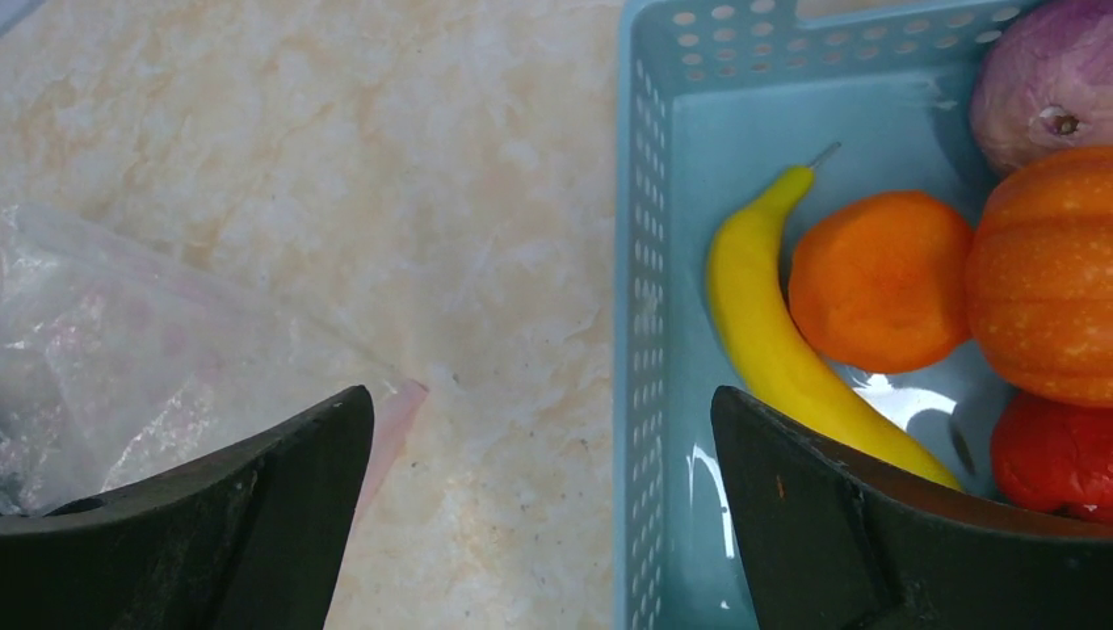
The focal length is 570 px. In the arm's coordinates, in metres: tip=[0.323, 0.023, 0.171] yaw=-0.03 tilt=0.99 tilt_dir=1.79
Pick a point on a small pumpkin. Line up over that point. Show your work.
Small pumpkin: pixel (1041, 252)
Spot straight below the gripper: (609, 385)
Error right in the image ~ 0.134 m
Error up in the image ~ 0.042 m
Image right, in the arm's axes = (cos(yaw), sin(yaw)) = (cos(-0.03), sin(-0.03)) = (1.000, -0.030)
Image up, in the arm's axes = (-sin(yaw), cos(yaw)) = (0.030, 1.000)
Move = error right * image right + error up * image up = 0.134 * (1.000, -0.030) + 0.042 * (0.030, 1.000) = (0.135, 0.038) m
New position = tip + move = (0.323, 0.023) + (0.135, 0.038) = (0.458, 0.061) m
Distance to move = sqrt(0.135**2 + 0.038**2) = 0.140 m
Lined up before the move (within 0.02 m)? 0.140 >= 0.02, so no
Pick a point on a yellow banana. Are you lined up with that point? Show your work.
Yellow banana: pixel (794, 383)
Spot straight below the gripper: (609, 385)
Error right in the image ~ 0.068 m
Error up in the image ~ 0.001 m
Image right, in the arm's axes = (cos(yaw), sin(yaw)) = (cos(-0.03), sin(-0.03)) = (1.000, -0.030)
Image up, in the arm's axes = (-sin(yaw), cos(yaw)) = (0.030, 1.000)
Move = error right * image right + error up * image up = 0.068 * (1.000, -0.030) + 0.001 * (0.030, 1.000) = (0.068, -0.001) m
New position = tip + move = (0.323, 0.023) + (0.068, -0.001) = (0.391, 0.022) m
Distance to move = sqrt(0.068**2 + (-0.001)**2) = 0.068 m
Lined up (within 0.02 m)? 0.068 >= 0.02, so no
